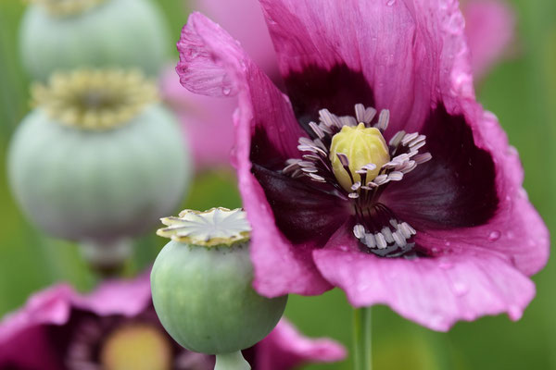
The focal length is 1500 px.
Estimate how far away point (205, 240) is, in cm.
29.5
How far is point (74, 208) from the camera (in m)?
0.427
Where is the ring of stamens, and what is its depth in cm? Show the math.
Location: (364, 191)
Edge pixels: (322, 109), (409, 250)
Span in the image = sqrt((409 - 322)^2 + (250 - 109)^2) = 166 px
Actual span ≈ 3.7 cm
Depth = focal length * actual span / span in the image = 1500 * 3.7 / 166 = 33.4 cm
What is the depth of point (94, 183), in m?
0.425
